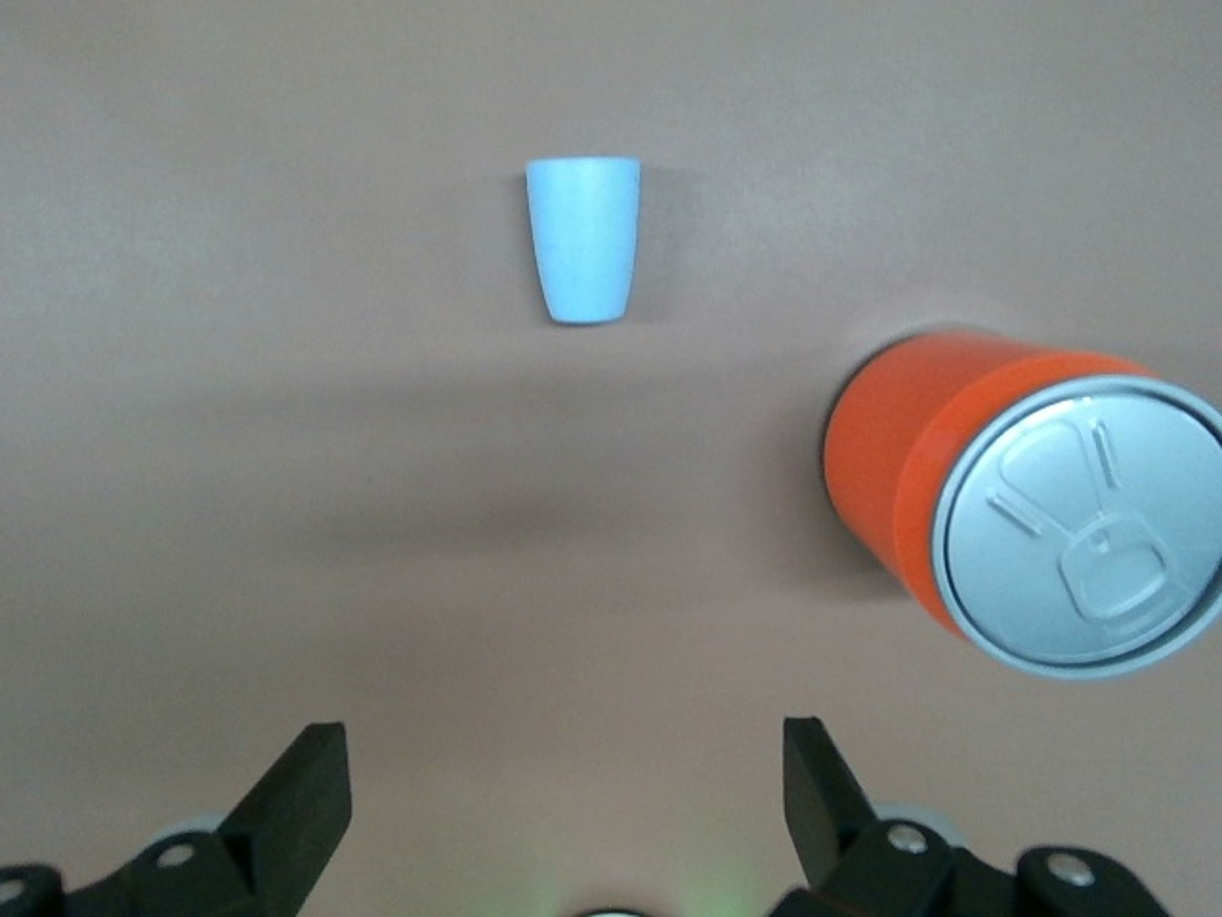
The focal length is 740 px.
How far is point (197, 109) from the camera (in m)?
0.539
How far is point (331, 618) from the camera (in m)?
0.633
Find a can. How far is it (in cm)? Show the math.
Location: (1033, 486)
Edge pixels: (1000, 658), (1053, 349)
Apparent size = √((1053 - 1000)² + (658 - 349)²) = 314 px
True size ≈ 17.0 cm
Depth = focal length × true size / apparent size = 740 × 17.0 / 314 = 40.1 cm
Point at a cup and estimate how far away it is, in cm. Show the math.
Location: (583, 199)
Edge pixels: (584, 157), (584, 323)
Apparent size = 323 - 157 = 166 px
True size ≈ 10.9 cm
Depth = focal length × true size / apparent size = 740 × 10.9 / 166 = 48.6 cm
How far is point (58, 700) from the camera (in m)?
0.661
